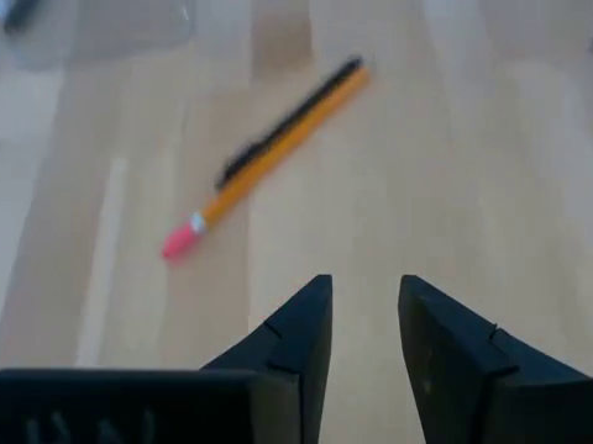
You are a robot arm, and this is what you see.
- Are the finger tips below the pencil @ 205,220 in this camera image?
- yes
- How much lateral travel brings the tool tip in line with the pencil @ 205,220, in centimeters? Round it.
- left 9 centimeters
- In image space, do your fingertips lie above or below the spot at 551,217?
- below
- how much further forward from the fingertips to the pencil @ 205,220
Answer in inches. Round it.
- 5 inches
